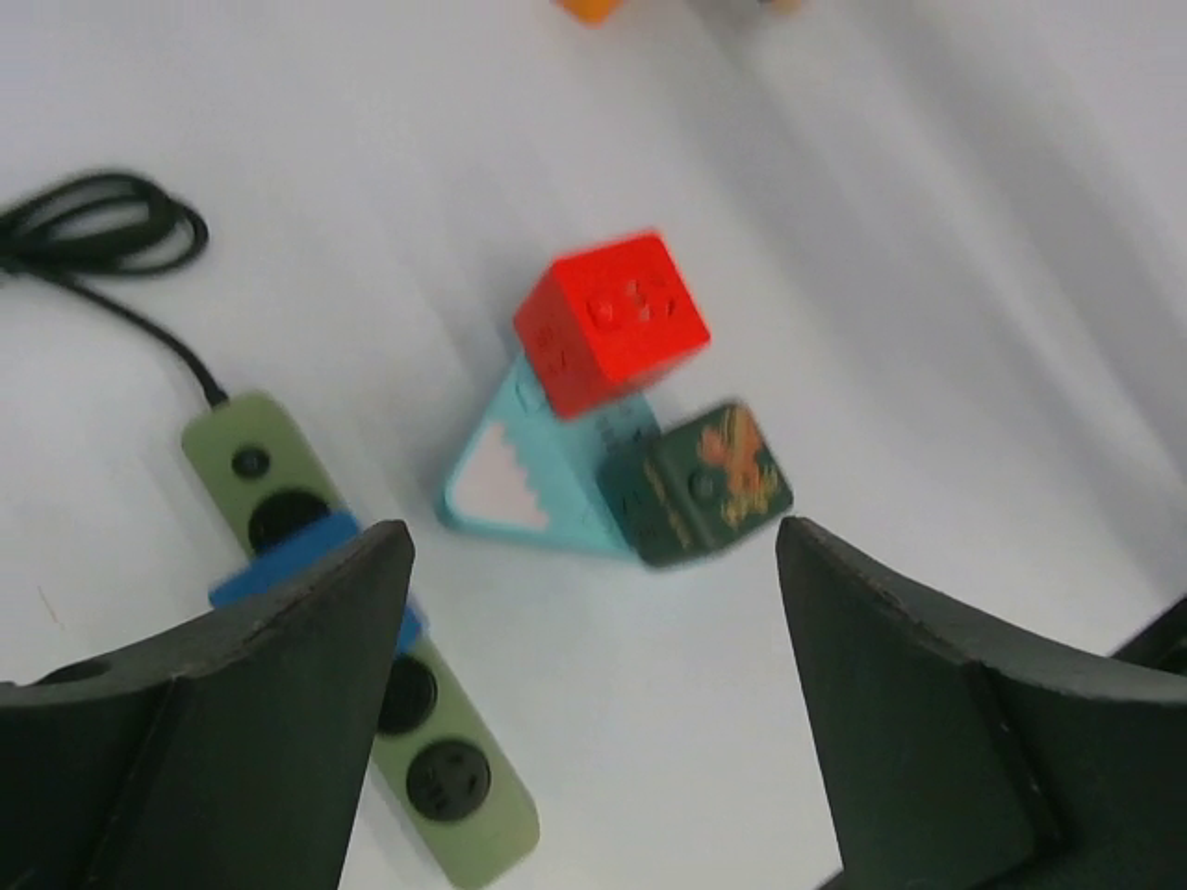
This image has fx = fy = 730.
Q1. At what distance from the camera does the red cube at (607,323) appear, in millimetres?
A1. approximately 302 mm

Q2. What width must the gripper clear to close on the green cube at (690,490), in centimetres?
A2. approximately 5.4 cm

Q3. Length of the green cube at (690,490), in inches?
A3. approximately 3.0 in

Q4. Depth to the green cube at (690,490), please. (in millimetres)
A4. approximately 299 mm

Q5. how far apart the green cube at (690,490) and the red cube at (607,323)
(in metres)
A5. approximately 0.077 m

